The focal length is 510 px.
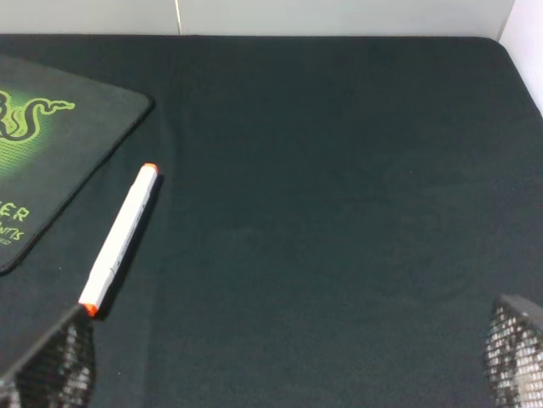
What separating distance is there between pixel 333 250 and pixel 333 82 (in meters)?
0.228

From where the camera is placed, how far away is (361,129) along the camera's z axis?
519mm

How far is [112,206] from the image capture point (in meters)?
0.456

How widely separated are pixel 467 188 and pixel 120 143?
332 mm

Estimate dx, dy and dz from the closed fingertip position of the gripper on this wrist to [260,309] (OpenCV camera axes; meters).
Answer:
(-0.011, 0.047, 0.270)

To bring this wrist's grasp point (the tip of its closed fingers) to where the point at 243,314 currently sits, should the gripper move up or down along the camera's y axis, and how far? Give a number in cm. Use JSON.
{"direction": "down", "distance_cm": 5.0}

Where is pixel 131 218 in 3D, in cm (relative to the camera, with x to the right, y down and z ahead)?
(-11.5, 0.9, 43.0)

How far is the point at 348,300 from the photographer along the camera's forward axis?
0.395 m

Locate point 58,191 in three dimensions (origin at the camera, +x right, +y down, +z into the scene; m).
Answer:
(-0.190, -0.014, 0.464)

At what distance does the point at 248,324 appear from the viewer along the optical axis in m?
0.382

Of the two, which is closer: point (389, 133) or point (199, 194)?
point (199, 194)

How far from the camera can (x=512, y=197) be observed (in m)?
0.461

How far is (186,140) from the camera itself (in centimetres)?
50.8

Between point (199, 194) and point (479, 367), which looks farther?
point (199, 194)

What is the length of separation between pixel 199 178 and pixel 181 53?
20.3 centimetres

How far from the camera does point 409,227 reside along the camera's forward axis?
44.0cm

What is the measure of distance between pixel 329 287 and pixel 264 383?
9.1 cm

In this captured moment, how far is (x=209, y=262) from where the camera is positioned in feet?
1.370

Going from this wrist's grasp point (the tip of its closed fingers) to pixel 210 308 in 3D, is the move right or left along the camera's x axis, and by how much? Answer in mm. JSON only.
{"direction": "left", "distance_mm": 49}

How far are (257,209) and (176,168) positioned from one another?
92 millimetres

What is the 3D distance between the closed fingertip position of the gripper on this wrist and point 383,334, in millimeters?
276

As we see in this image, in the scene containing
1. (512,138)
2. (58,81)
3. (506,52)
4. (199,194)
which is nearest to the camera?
(199,194)

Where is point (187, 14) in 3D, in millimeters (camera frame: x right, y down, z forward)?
(-97, -229, 614)

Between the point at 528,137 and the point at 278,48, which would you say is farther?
the point at 278,48

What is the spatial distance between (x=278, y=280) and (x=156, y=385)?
11.9cm

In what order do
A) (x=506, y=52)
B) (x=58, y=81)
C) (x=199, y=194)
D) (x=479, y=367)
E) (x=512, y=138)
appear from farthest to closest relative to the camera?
(x=506, y=52), (x=58, y=81), (x=512, y=138), (x=199, y=194), (x=479, y=367)

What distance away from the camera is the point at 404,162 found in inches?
19.24
